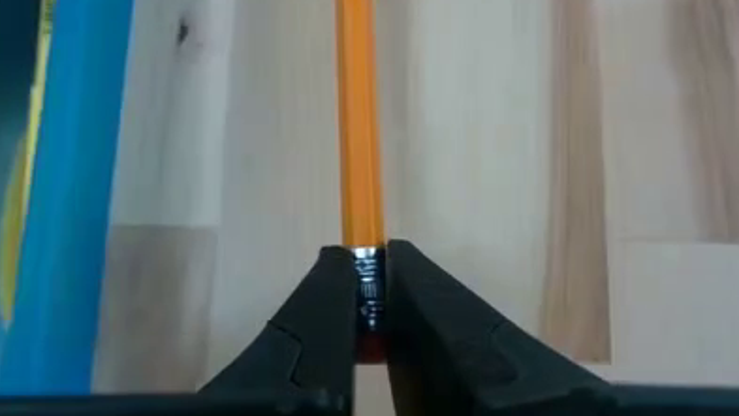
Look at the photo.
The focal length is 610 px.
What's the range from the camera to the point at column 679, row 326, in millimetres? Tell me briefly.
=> Depth: 137 mm.
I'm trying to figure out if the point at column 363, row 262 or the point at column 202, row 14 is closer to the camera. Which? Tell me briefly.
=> The point at column 363, row 262 is nearer.
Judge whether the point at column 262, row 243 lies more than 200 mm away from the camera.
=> Nope
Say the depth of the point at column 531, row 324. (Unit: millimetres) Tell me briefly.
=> 137 mm, roughly.
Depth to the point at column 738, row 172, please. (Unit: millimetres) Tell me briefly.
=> Roughly 141 mm.
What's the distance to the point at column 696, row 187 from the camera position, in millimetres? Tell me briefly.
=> Approximately 141 mm.
